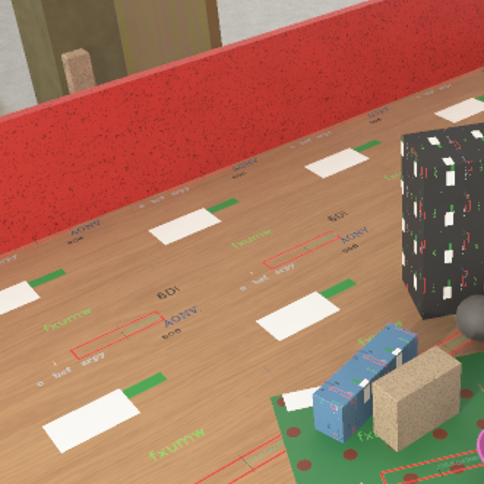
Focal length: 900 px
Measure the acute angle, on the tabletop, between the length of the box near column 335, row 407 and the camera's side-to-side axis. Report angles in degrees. 48
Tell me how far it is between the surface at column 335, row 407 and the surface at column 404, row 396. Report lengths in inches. 3.0
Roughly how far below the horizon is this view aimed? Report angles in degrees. 33
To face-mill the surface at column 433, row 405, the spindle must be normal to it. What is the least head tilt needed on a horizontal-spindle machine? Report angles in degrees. 0
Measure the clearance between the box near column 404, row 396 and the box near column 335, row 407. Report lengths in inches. 0.7
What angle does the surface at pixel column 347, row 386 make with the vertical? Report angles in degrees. 90
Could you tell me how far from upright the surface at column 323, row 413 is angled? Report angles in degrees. 0
